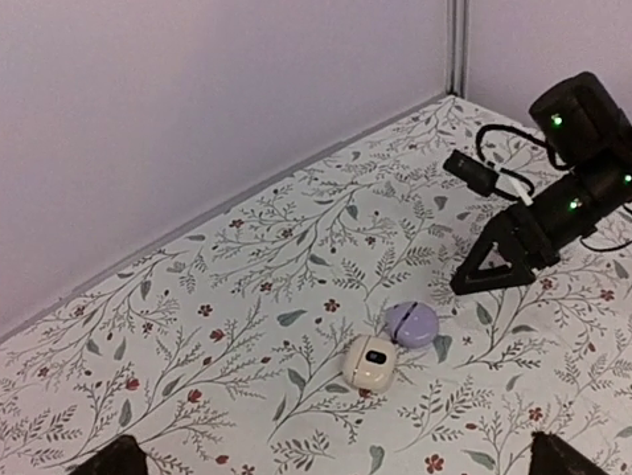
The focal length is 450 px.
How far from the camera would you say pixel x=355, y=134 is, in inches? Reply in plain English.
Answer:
The distance from the camera to pixel x=355, y=134 is 29.1in.
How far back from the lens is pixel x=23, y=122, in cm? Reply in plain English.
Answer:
In camera coordinates, pixel x=23, y=122 has a depth of 41.5cm.
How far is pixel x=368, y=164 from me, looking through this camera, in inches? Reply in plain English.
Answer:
Seen from the camera, pixel x=368, y=164 lies at a depth of 26.1in.
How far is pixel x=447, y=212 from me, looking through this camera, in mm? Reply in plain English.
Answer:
The range from the camera to pixel x=447, y=212 is 566mm.
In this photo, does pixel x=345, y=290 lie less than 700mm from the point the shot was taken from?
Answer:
yes
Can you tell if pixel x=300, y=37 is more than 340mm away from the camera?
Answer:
yes
